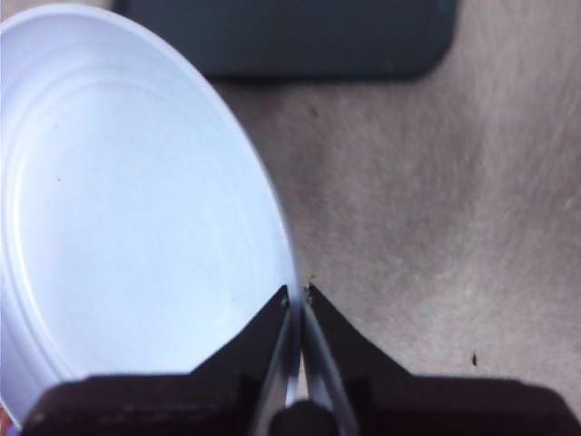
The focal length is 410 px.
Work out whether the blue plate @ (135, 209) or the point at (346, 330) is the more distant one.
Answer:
The blue plate @ (135, 209) is deeper.
